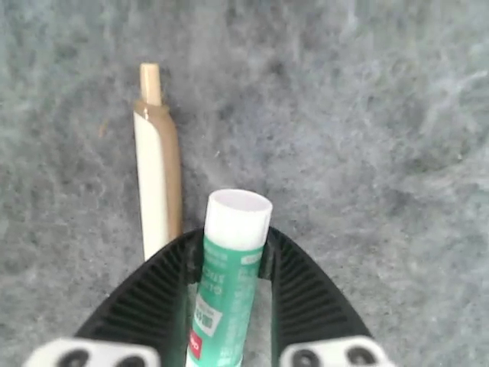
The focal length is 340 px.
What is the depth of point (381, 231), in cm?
13.0
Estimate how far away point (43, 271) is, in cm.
13.0
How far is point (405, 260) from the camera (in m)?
0.135
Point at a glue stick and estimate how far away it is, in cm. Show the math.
Location: (230, 295)
Endpoints: (202, 276), (256, 283)
Apparent size = sqrt((256 - 202)**2 + (283 - 276)**2) = 54 px
Physical size ~ 1.9 cm
Depth = focal length * physical size / apparent size = 340 * 1.9 / 54 = 12.0 cm
